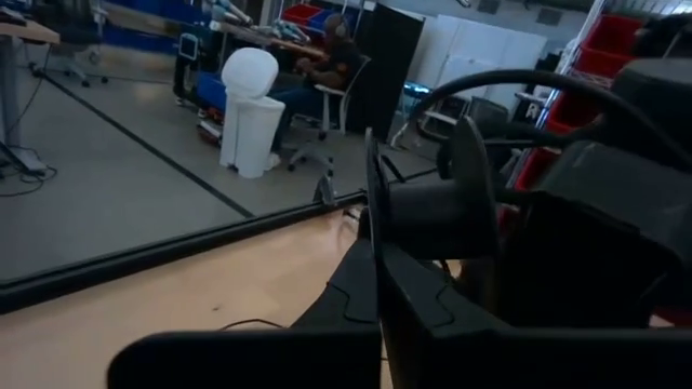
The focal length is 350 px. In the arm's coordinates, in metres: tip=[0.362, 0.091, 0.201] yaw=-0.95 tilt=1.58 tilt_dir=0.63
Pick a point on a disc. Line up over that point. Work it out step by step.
Disc: at (468, 177)
Spot straight below the gripper: below the image
Offset right in the image ≈ 0.029 m
Offset up in the image ≈ 0.032 m
Image right, in the arm's axes = (cos(yaw), sin(yaw)) = (cos(-0.95), sin(-0.95)) = (0.582, -0.813)
Image up, in the arm's axes = (-sin(yaw), cos(yaw)) = (0.813, 0.582)
Move = offset right × image right + offset up × image up = 0.029 × (0.582, -0.813) + 0.032 × (0.813, 0.582) = (0.043, -0.005) m
Goal = tip + move = (0.362, 0.091) + (0.043, -0.005) = (0.405, 0.086) m
Distance to move = √(0.043² + (-0.005)²) = 0.043 m
Lined up already (within 0.02 m)? 0.043 ≥ 0.02, so no
